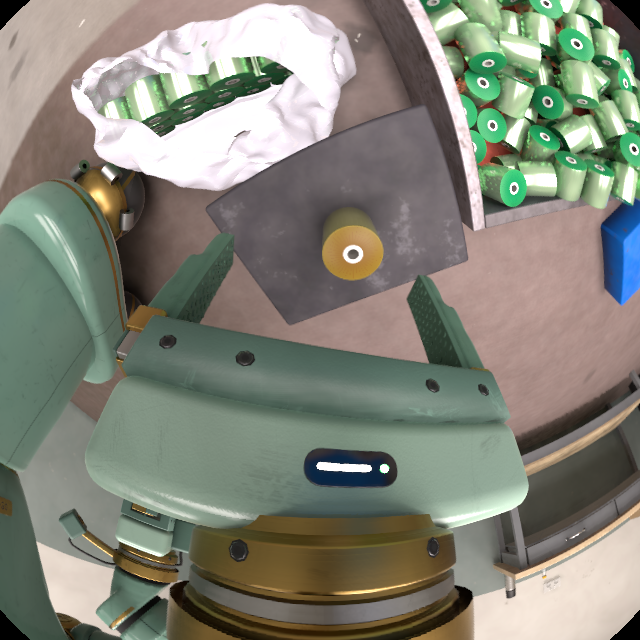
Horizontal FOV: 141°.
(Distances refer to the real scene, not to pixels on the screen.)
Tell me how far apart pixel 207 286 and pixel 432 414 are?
0.333ft

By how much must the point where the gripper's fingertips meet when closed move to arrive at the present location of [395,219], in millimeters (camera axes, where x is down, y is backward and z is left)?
(-86, -131, -84)

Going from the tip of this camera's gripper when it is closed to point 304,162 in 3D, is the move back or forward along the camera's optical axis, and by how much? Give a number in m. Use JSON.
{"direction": "forward", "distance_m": 0.092}

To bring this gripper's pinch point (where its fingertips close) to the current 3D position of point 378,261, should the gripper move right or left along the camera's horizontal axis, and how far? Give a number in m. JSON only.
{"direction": "right", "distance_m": 0.054}

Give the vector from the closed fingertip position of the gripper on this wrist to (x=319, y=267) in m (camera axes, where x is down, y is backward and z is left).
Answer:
(-0.036, -0.177, 0.005)

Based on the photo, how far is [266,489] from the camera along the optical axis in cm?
3.8

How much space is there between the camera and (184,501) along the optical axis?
0.033 meters

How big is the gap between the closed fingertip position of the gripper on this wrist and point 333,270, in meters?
0.109

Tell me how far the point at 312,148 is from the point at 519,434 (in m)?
1.900

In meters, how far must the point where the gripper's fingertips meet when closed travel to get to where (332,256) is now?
0.102

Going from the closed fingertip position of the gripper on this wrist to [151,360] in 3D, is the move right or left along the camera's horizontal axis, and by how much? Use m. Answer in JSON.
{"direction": "left", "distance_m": 0.044}

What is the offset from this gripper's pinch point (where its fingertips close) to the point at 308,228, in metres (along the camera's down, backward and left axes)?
(-0.076, -0.143, 0.017)

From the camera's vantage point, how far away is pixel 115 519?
110.6 cm

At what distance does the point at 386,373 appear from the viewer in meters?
0.066

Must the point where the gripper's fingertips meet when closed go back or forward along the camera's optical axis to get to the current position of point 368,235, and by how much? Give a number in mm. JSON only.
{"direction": "forward", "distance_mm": 81}

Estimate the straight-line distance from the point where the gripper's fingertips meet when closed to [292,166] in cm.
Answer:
16.7

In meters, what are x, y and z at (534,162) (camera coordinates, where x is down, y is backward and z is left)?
(-0.249, -0.256, -0.338)

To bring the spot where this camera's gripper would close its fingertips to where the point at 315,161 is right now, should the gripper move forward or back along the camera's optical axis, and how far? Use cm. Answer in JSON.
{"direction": "forward", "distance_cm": 9.1}

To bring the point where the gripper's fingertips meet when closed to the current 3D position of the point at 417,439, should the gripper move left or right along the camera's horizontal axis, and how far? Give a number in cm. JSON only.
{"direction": "right", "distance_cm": 1.8}

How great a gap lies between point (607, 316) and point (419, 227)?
3.581 ft
